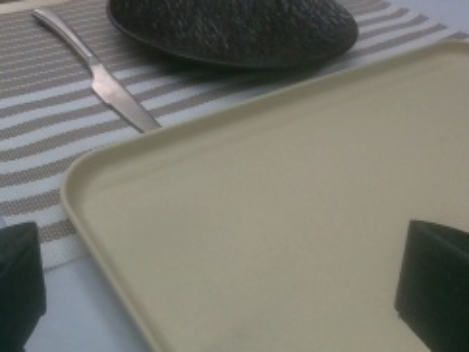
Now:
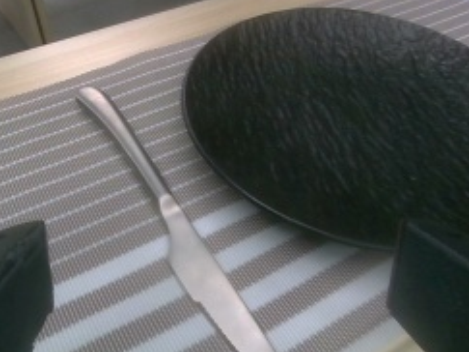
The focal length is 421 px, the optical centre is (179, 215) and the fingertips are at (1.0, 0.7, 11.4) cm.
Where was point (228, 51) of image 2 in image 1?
out of view
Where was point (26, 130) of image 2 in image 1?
out of view
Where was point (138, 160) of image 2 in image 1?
[74, 43]
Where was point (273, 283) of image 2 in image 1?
[164, 98]
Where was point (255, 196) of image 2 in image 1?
[162, 46]
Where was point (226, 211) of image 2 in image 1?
[137, 69]
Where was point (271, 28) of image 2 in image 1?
out of view
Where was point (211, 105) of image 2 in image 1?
[129, 11]
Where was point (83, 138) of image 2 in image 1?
[36, 36]
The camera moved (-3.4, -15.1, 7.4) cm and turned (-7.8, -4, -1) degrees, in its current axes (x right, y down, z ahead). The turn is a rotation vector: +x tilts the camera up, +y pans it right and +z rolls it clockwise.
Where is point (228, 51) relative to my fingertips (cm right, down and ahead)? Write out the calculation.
Match in image 1: out of view, so can't triangulate
Depth by eye ≈ 28.1 cm
Right of the camera = (x - centre x) × depth / focal length = (228 - 179) × 28.1 / 421 = 3.3 cm
Down from the camera = (y - centre y) × depth / focal length = (51 - 215) × 28.1 / 421 = -10.9 cm
Offset = (right, down, depth) - fingertips = (3.3, -10.9, 28.1) - (1.0, 0.7, 11.4) = (2.3, -11.6, 16.7) cm
Would closing now pinch that exact spot? no
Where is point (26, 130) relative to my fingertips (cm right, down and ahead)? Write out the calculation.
Match in image 1: out of view, so can't triangulate
Depth by eye ≈ 26.4 cm
Right of the camera = (x - centre x) × depth / focal length = (26 - 179) × 26.4 / 421 = -9.6 cm
Down from the camera = (y - centre y) × depth / focal length = (130 - 215) × 26.4 / 421 = -5.3 cm
Offset = (right, down, depth) - fingertips = (-9.6, -5.3, 26.4) - (1.0, 0.7, 11.4) = (-10.6, -6.0, 15.0) cm
Would closing now pinch that exact spot? no
